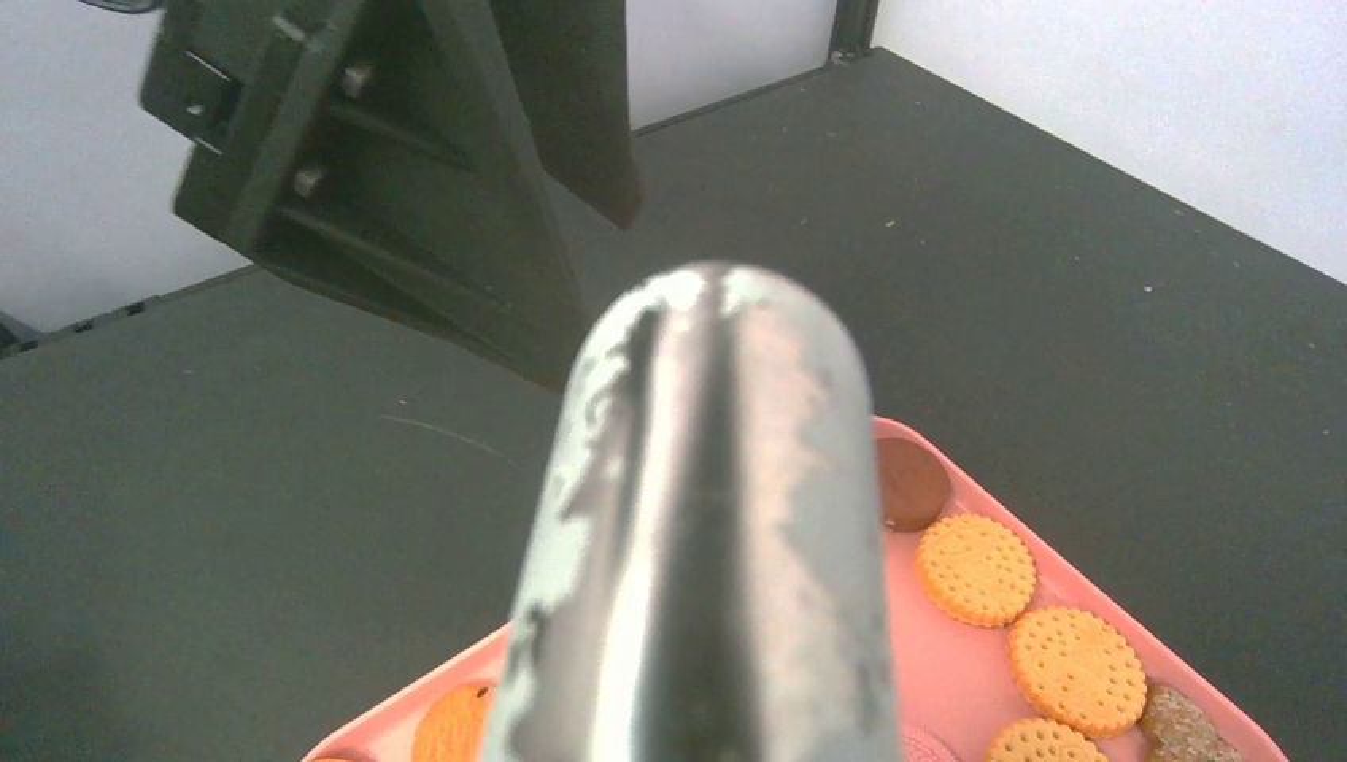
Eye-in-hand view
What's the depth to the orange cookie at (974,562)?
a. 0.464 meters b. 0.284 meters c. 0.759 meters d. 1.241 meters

b

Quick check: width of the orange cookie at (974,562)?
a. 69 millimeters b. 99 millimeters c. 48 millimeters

c

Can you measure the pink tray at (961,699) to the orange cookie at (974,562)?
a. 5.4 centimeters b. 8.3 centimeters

a

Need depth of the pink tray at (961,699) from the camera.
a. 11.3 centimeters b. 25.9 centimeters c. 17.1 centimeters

b

